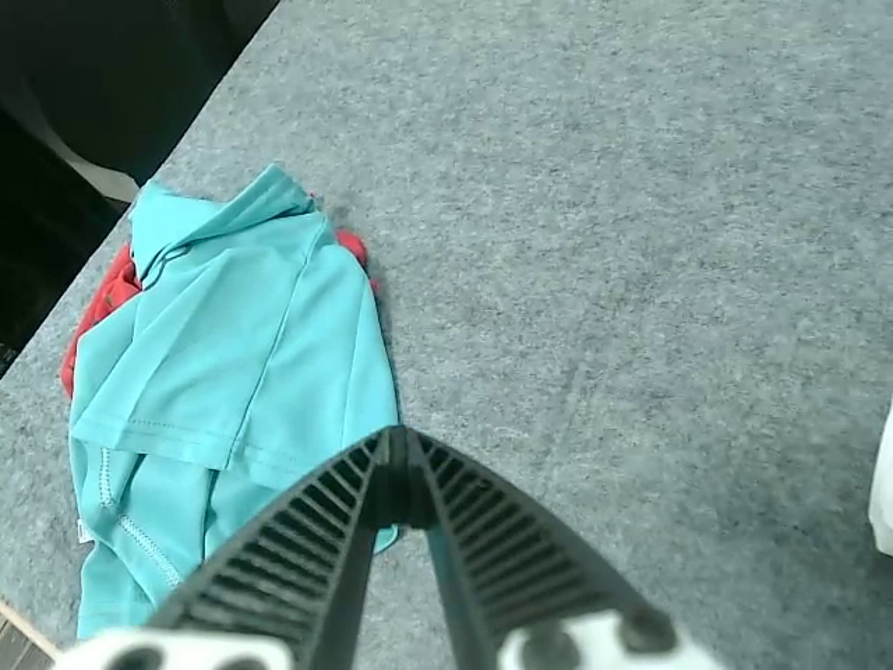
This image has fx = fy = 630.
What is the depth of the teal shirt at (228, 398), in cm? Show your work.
Real size ≈ 17.5 cm
Opposite edges: (69, 409), (395, 387)
Size in pixels = √((395 − 69)² + (409 − 387)²) = 327 px
Distance from the camera = focal length × real size ÷ size in pixels = 630 × 17.5 ÷ 327 = 33.7 cm
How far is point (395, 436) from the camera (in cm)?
13.1
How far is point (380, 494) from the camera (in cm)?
12.0
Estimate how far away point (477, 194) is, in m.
0.397
